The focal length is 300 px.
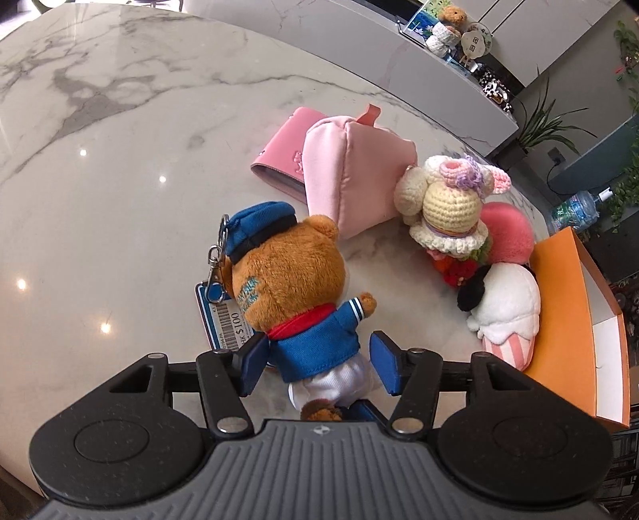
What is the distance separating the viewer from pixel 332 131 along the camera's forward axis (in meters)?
0.177

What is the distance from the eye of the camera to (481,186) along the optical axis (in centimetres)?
20.0

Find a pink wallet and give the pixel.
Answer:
(280, 156)

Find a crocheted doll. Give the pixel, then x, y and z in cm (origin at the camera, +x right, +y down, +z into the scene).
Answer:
(447,208), at (9.2, -4.3, 20.1)

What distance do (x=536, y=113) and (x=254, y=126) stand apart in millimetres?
1740

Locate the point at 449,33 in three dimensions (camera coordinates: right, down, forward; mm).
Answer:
(598, -1097, 973)

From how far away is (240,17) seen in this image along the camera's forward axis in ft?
3.251

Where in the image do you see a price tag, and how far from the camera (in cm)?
[228, 320], 18.0 cm

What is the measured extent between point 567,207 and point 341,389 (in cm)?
235.7

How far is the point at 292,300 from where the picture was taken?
0.142 meters

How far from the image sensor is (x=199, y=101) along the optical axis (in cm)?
24.2

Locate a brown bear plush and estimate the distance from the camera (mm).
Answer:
(292,288), 144 mm

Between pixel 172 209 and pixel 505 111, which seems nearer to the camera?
pixel 172 209

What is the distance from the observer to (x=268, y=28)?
41.11 inches

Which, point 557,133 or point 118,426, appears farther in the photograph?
point 557,133

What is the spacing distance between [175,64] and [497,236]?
1.278ft

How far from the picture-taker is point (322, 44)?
1.097m

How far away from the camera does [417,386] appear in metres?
0.078

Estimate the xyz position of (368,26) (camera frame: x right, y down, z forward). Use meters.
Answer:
(0.206, -1.060, 0.980)

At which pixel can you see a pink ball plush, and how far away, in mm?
[507, 228], 244 mm

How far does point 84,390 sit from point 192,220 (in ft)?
0.455

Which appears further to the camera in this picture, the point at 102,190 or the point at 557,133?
the point at 557,133

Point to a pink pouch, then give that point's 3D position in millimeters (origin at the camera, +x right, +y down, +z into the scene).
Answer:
[352, 176], at (20, -60, 188)
